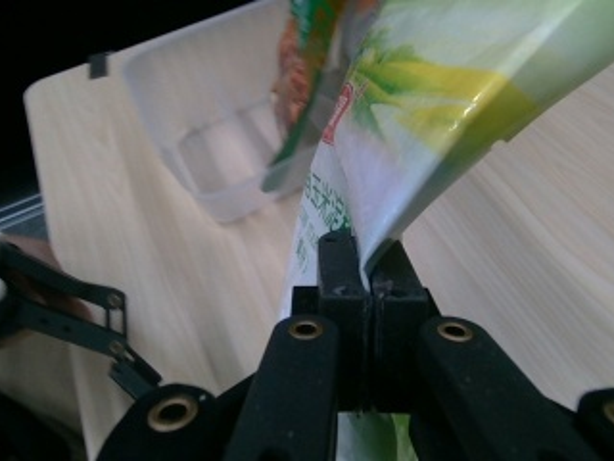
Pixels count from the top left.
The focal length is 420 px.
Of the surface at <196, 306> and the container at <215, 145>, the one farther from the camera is the container at <215, 145>.
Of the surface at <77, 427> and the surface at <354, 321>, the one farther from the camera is the surface at <77, 427>.
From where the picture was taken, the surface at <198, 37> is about 35.7 cm away.
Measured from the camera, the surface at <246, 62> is 39.3 cm away.
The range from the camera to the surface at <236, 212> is 34.4 cm.
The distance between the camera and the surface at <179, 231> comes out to 35.8 cm.
